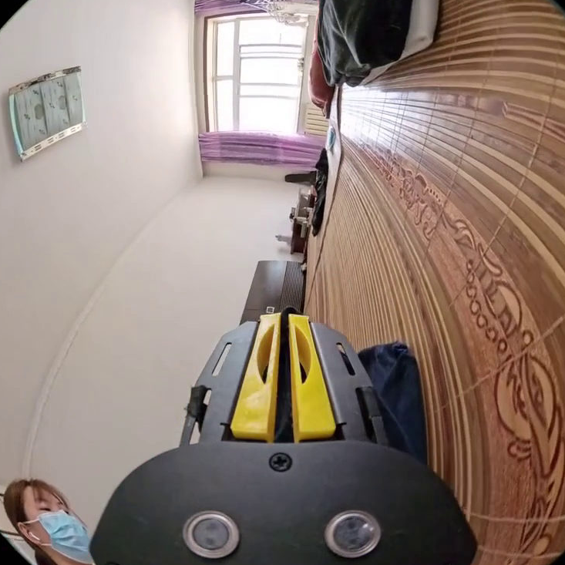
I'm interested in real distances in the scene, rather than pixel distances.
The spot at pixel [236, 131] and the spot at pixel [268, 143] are 743 mm apart.
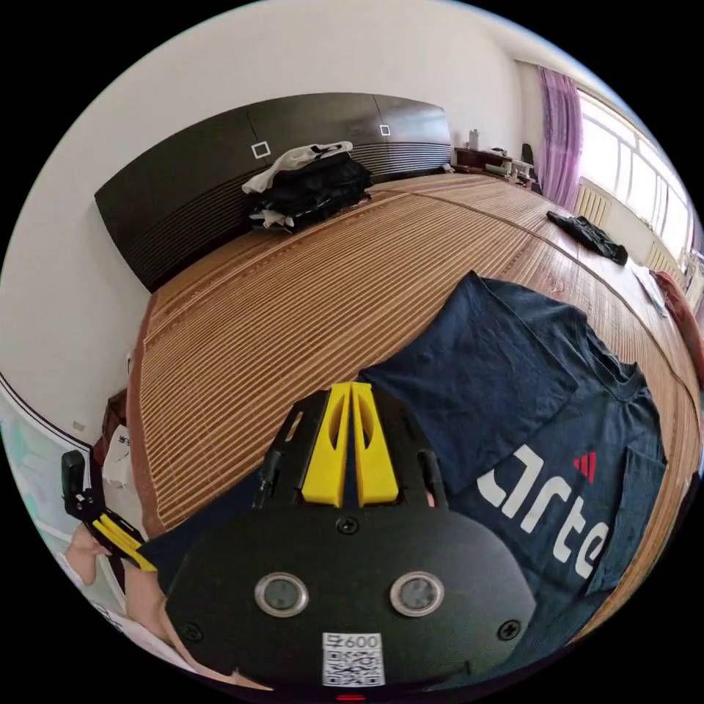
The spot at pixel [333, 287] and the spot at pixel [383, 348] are 179 mm apart.
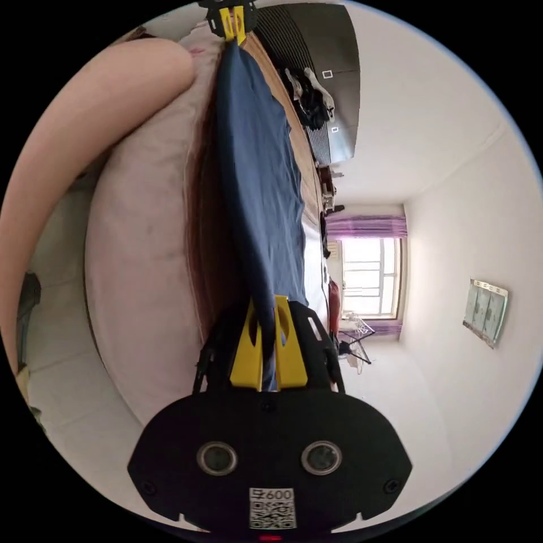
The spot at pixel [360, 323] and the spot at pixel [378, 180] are 3296 mm apart.
